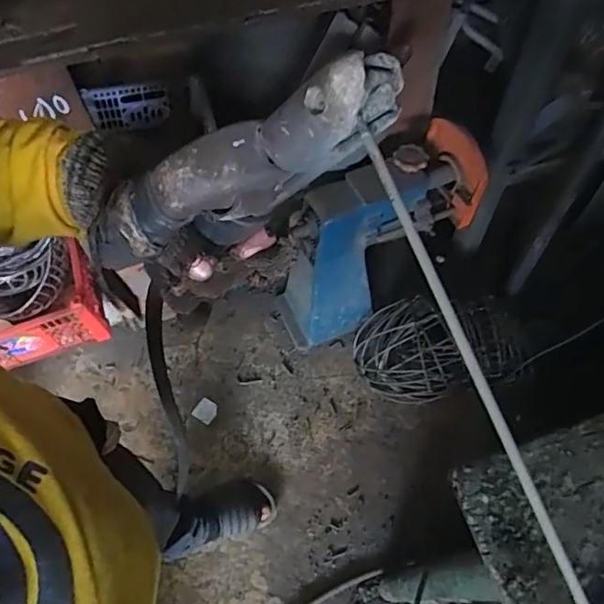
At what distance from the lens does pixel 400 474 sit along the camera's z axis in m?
1.22

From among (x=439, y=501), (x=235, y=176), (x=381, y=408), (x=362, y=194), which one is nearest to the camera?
(x=235, y=176)

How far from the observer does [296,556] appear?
1.14 metres

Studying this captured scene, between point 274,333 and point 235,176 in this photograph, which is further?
point 274,333

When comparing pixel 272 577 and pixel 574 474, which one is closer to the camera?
pixel 574 474

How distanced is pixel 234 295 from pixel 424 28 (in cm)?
74.2

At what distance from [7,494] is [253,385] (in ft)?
3.58

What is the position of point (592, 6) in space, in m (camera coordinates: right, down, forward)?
(0.564, -0.573, 1.069)

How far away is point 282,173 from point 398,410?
111.4 centimetres

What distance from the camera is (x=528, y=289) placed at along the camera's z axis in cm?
151.7

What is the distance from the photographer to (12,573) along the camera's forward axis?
229 mm

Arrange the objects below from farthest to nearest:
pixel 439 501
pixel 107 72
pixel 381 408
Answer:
pixel 107 72
pixel 381 408
pixel 439 501

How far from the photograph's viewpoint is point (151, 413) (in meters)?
1.28

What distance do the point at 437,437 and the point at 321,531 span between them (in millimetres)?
324

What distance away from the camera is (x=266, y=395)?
1.32 m

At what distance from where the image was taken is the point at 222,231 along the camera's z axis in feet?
0.96

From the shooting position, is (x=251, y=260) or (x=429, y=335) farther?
(x=429, y=335)

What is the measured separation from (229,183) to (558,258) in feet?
4.86

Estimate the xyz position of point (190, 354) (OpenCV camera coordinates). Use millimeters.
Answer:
(-276, 129, 1361)

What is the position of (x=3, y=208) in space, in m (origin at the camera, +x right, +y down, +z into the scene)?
(-0.188, -0.059, 0.348)

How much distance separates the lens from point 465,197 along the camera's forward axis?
1103mm

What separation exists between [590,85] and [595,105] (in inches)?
1.87

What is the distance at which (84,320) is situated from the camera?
1126 mm
